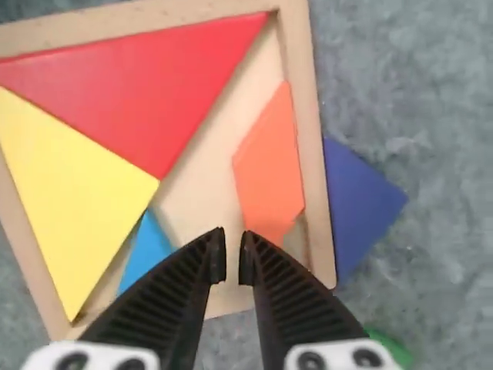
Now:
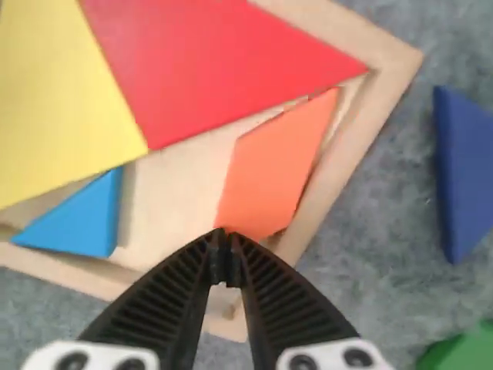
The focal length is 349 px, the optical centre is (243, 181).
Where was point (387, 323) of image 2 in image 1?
hidden
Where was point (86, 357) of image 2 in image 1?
on the gripper
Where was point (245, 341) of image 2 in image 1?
hidden
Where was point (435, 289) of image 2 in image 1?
hidden
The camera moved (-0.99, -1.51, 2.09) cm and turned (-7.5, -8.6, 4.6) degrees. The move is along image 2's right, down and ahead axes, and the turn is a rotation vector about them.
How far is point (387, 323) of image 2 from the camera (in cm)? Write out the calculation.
Match in image 1: hidden, so can't triangulate
Estimated depth ~ 15.3 cm
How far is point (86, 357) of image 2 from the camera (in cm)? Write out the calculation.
Match in image 1: it moves with the camera, so can't triangulate
Estimated depth ~ 7.2 cm
